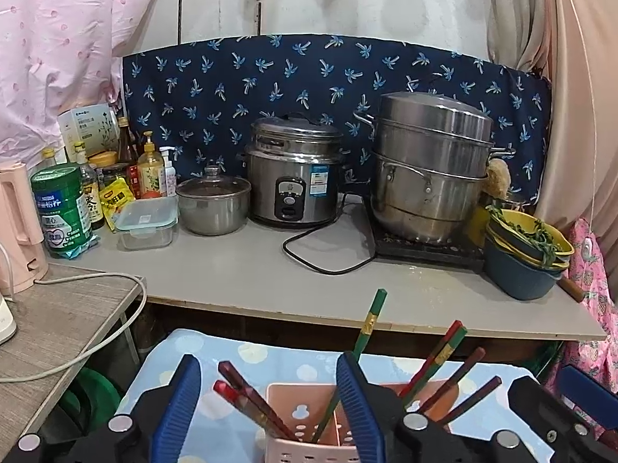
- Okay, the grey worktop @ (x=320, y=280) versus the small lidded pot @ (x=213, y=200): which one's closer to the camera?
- Looks like the grey worktop.
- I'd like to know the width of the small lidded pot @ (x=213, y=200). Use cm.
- Just about 17.6 centimetres.
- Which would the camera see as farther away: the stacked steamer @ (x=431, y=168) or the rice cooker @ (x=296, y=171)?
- The rice cooker is the more distant one.
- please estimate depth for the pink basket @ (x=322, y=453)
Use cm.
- 22.9 centimetres or so.
